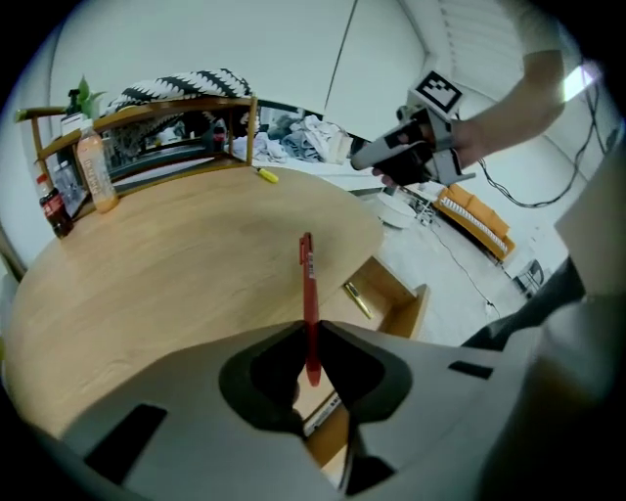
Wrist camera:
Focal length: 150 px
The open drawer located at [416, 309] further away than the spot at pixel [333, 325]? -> Yes
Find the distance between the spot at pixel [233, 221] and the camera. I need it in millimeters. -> About 233mm
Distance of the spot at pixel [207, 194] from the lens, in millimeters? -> About 284mm
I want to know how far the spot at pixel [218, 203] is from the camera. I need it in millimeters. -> About 264mm
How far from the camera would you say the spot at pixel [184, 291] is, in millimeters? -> About 131mm
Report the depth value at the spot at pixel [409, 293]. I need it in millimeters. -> About 283mm
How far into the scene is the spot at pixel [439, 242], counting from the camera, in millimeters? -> About 1471mm
